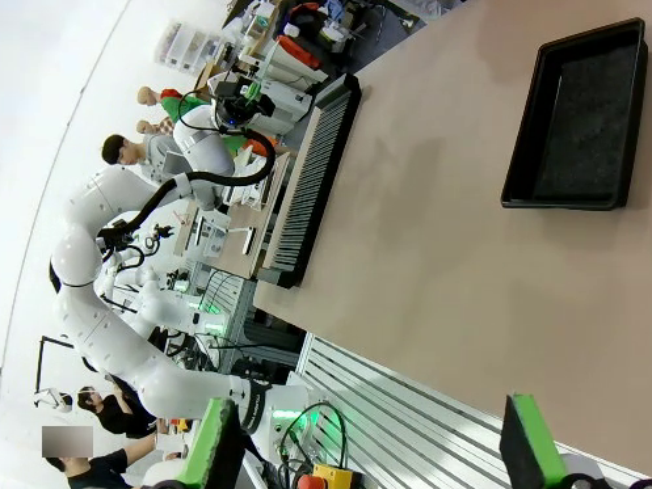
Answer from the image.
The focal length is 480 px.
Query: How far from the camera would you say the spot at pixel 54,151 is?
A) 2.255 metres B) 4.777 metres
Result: B) 4.777 metres
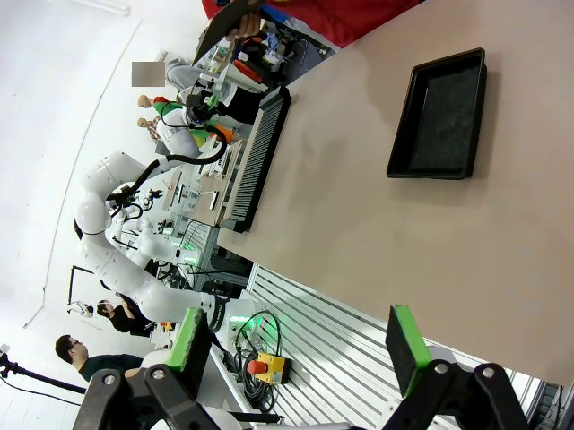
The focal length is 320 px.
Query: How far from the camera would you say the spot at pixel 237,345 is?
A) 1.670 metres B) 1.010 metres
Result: B) 1.010 metres
